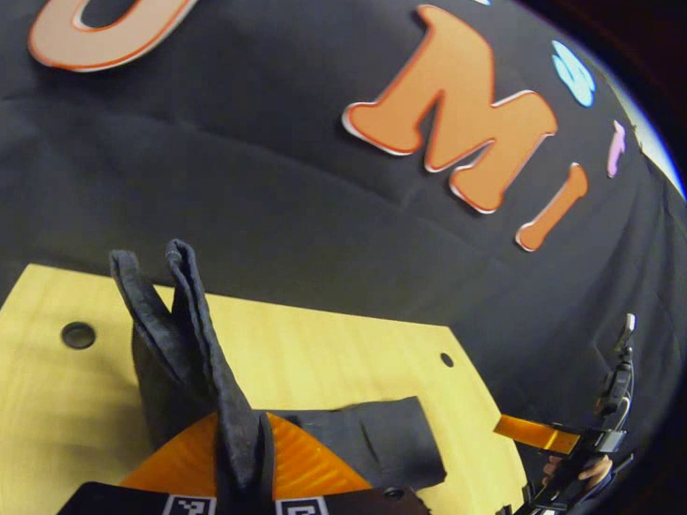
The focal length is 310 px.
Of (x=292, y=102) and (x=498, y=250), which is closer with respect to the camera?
(x=292, y=102)

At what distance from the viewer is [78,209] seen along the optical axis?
0.28 m

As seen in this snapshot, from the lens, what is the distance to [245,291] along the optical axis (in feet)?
1.62

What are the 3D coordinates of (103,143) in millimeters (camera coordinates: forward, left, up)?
(236, 250, 162)

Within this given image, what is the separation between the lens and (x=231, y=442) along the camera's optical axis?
88 mm

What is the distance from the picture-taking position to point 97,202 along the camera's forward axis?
282 millimetres

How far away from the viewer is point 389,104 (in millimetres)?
321

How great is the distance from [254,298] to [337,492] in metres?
0.48

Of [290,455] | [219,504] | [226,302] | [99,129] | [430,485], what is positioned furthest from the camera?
[226,302]

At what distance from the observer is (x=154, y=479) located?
2.19 inches

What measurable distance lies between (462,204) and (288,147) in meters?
0.31

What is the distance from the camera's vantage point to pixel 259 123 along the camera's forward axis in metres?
0.30

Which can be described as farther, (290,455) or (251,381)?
(251,381)

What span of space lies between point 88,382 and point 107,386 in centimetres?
2.5

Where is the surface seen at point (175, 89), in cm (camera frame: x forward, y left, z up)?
(23.1, 15.1, 20.7)

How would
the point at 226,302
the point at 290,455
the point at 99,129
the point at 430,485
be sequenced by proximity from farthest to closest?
the point at 226,302
the point at 430,485
the point at 99,129
the point at 290,455

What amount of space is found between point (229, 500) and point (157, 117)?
359mm

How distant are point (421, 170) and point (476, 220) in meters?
0.19

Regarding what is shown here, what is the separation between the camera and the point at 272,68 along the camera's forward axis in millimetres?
252

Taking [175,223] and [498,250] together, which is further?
[498,250]

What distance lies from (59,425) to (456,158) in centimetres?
63.7

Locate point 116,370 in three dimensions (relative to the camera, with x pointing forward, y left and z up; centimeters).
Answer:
(25.7, 26.2, -15.2)

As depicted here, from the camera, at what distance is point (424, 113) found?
1.116 feet
